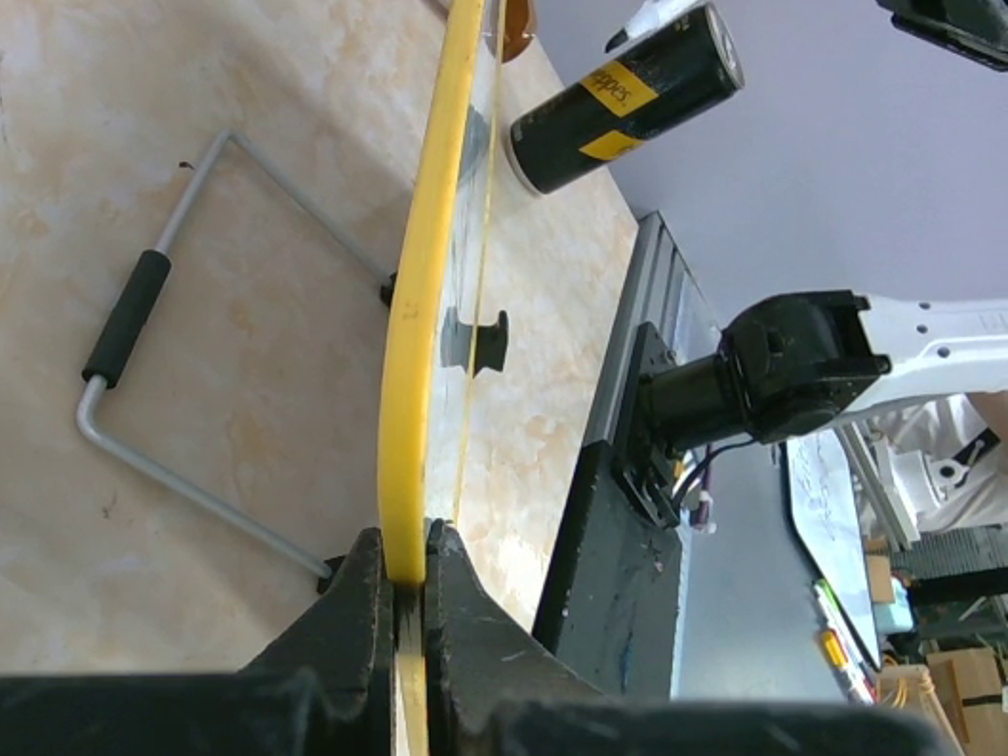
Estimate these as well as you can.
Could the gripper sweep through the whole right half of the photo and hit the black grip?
No.
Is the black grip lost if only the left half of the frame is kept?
No.
